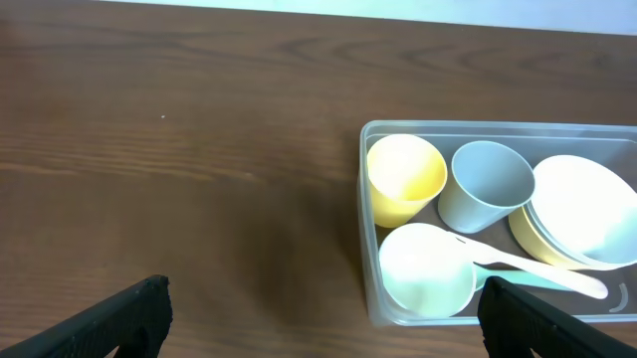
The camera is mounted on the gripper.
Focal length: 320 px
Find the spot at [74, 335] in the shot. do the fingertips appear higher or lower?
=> higher
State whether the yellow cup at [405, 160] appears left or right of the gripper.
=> right
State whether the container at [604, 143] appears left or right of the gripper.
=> right
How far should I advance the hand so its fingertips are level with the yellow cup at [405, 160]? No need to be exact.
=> about 10 inches
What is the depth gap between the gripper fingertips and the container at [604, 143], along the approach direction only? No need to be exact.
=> about 10 inches
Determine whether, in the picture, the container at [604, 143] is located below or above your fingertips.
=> above
